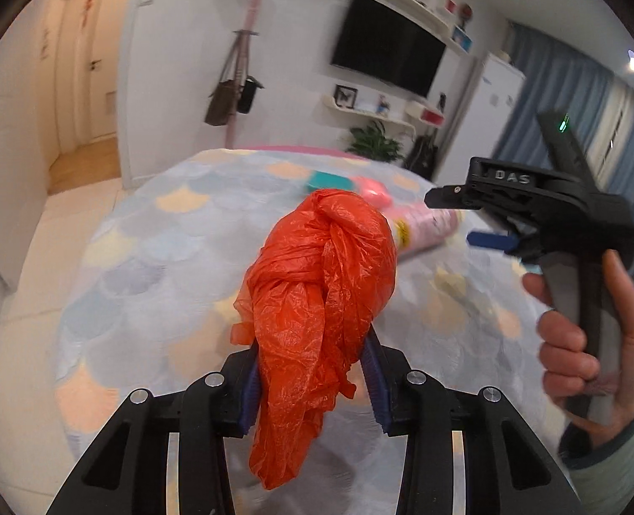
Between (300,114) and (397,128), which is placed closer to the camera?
(300,114)

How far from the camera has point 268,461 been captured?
0.075 metres

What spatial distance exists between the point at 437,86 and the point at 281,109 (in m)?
1.630

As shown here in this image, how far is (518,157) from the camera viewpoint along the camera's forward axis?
6.850 feet

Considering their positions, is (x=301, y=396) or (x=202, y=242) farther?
(x=202, y=242)

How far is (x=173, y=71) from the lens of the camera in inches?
41.09

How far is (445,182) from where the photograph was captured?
2547mm

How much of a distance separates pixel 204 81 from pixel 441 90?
218.4 cm

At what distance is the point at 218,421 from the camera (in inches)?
2.33

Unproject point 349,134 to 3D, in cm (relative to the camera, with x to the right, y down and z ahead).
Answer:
(26.8, -102.5, 198.5)

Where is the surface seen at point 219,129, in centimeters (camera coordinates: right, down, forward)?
(-63.3, -84.1, 147.5)

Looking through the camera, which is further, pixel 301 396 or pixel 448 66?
pixel 448 66

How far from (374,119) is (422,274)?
2.133 meters

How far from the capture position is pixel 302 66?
140.1cm

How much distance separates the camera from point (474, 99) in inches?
74.58

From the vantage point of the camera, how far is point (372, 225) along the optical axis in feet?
0.345

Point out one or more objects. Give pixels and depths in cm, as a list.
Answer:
- knotted orange plastic bag (321, 290): 10.1 cm
- table (147, 256): 18.7 cm

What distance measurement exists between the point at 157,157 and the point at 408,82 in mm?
2030
